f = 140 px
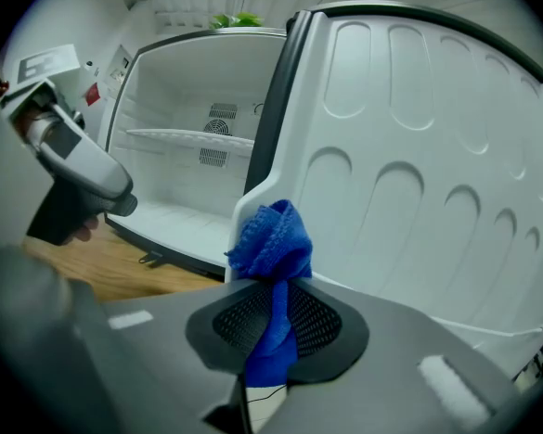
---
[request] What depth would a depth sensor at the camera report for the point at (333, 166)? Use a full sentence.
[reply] Measured from the camera, the point at (333, 166) is 11.0 cm away.
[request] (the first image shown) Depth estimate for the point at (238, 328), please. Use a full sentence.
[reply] The point at (238, 328) lies at roughly 6.9 cm from the camera.
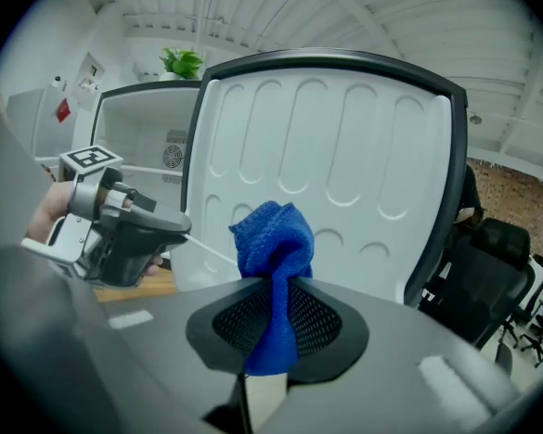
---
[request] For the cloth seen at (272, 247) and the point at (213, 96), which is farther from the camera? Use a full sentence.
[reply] For the cloth seen at (272, 247) versus the point at (213, 96), the deeper object is the point at (213, 96).
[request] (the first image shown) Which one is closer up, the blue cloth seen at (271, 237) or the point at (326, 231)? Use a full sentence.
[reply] Between the blue cloth seen at (271, 237) and the point at (326, 231), the one closer to the camera is the blue cloth seen at (271, 237).
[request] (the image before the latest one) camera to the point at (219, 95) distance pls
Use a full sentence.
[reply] The camera is separated from the point at (219, 95) by 33.5 cm.
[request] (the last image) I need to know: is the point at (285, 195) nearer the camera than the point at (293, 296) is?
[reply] Nope.
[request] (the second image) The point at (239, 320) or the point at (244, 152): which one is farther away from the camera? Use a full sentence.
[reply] Comparing how far the point at (239, 320) and the point at (244, 152) are from the camera, the farther is the point at (244, 152).
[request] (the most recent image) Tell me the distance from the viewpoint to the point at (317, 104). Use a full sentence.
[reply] The depth of the point at (317, 104) is 12.7 cm.
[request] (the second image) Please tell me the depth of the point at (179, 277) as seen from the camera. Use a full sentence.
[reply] The photo places the point at (179, 277) at a depth of 23.1 cm.
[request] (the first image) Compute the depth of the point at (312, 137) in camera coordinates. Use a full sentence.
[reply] The photo places the point at (312, 137) at a depth of 11.5 cm.
